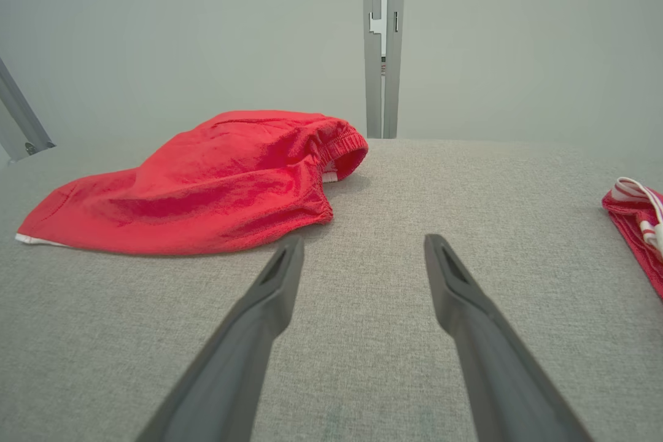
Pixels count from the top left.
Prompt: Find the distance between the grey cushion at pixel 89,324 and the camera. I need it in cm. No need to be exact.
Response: 21 centimetres

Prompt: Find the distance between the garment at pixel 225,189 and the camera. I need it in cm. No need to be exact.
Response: 25 centimetres

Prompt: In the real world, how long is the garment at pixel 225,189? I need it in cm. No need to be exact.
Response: 31 centimetres

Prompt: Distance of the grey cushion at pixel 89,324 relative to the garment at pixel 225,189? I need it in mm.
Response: 137 millimetres

